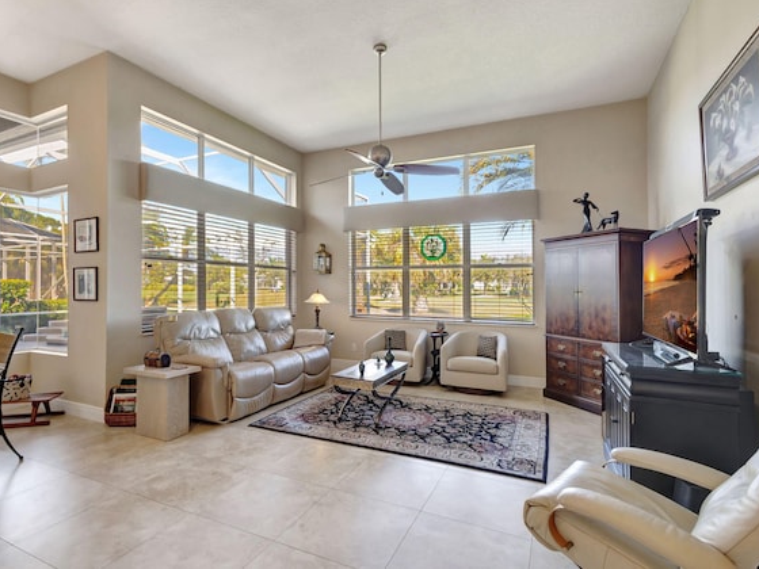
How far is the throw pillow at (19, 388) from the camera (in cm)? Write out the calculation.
Opposite edges: (3, 388), (31, 388)
Real span ≈ 28.6 cm
Apparent span = 31 − 3 = 28 px
Focal length ≈ 410 px
Depth = focal length × real span / apparent span = 410 × 28.6 / 28 = 418.8 cm
